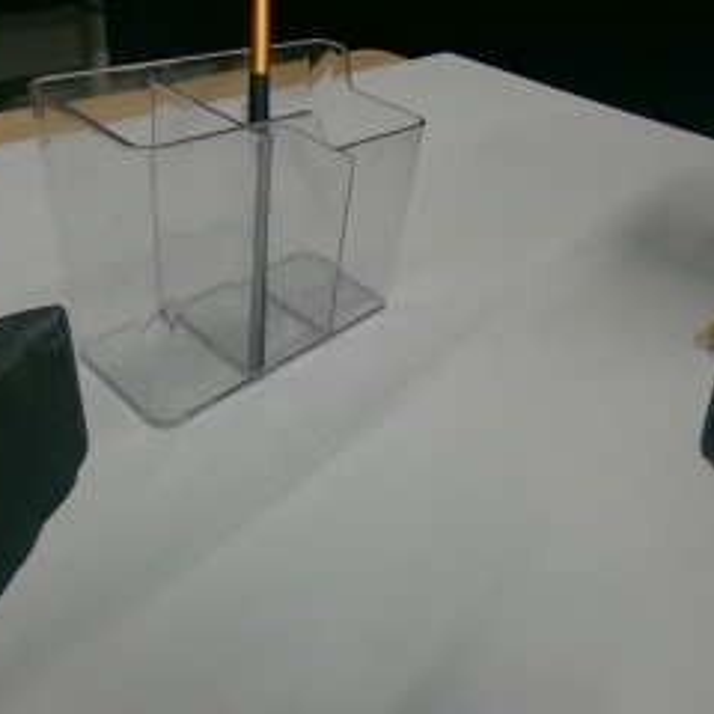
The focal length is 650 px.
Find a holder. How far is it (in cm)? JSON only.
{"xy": [230, 218], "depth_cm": 19.5}
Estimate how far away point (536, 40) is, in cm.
106.0
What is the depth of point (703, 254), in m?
0.387
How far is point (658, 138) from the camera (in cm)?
54.8
